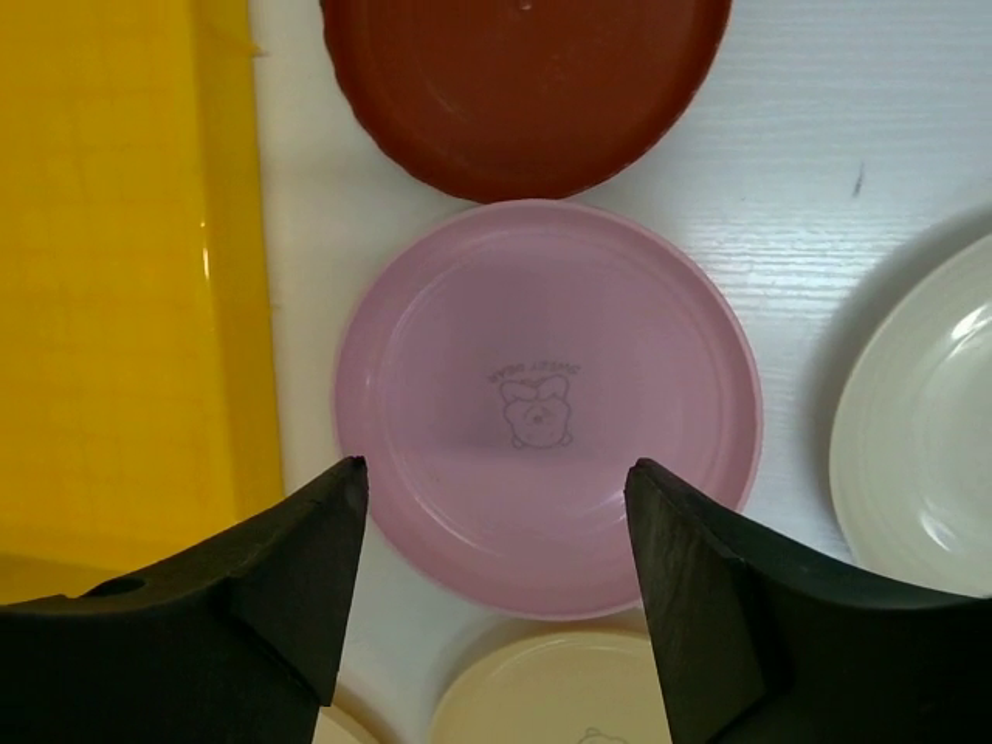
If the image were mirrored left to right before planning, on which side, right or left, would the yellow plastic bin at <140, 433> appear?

right

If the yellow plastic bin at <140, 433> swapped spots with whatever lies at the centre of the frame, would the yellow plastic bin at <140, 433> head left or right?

right

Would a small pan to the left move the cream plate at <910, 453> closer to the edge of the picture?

yes

